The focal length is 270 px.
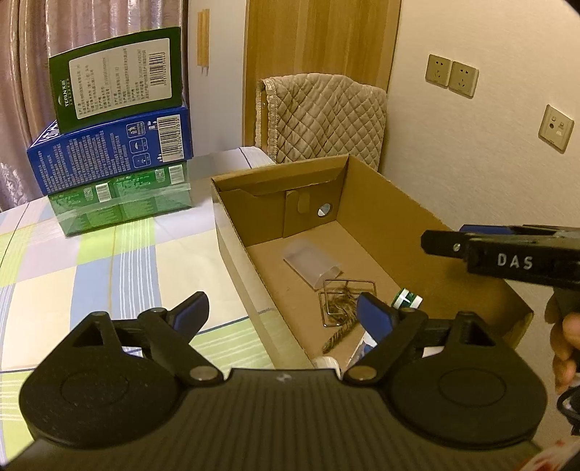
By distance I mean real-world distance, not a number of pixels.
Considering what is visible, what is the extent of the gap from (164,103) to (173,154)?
3.40 inches

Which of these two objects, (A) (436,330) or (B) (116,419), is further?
(A) (436,330)

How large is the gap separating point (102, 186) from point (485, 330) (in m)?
0.48

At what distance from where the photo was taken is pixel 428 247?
194 mm

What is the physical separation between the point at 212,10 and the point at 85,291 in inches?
34.34

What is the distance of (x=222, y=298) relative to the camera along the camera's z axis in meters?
0.34

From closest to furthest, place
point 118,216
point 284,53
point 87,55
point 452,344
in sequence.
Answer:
point 452,344, point 87,55, point 118,216, point 284,53

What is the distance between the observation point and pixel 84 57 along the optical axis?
235 millimetres

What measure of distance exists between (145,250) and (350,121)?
62.3 cm

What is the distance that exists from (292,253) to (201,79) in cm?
90.8

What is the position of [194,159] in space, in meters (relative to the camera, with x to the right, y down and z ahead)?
(-0.218, -0.173, 0.621)

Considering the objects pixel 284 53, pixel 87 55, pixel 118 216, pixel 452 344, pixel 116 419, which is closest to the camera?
pixel 116 419

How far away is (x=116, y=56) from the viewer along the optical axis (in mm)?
261

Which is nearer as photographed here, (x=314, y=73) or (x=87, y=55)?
(x=87, y=55)

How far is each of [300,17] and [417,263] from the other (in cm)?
61.4

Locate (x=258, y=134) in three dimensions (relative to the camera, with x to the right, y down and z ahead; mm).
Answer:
(-65, -246, 660)

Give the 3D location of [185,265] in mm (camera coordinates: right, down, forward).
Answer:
(-144, 51, 375)

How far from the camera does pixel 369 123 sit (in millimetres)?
740

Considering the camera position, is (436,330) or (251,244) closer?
(436,330)

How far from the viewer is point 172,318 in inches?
4.00

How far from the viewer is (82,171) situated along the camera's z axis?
0.34 metres

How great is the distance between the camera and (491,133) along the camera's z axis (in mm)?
527

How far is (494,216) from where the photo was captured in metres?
0.58
